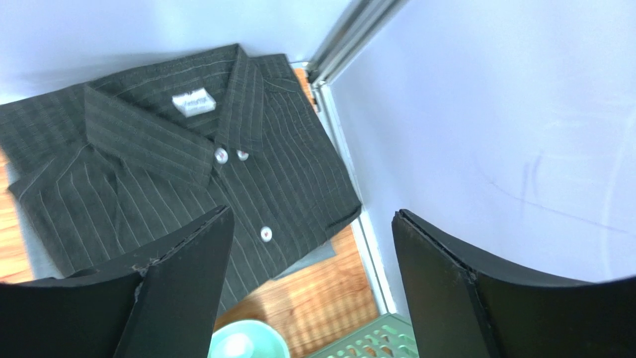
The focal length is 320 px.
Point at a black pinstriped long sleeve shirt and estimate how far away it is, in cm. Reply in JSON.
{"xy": [149, 164], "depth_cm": 28.9}
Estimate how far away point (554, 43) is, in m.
0.198
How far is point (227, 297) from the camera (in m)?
0.295
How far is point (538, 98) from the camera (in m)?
0.214
